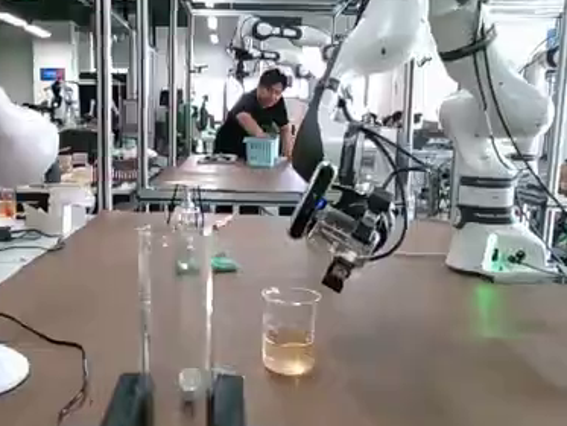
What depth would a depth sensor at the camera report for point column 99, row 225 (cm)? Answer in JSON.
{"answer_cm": 170.7}

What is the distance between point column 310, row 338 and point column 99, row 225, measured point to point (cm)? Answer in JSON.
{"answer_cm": 110.8}

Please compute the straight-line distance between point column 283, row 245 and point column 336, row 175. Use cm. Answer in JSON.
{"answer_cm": 78.6}

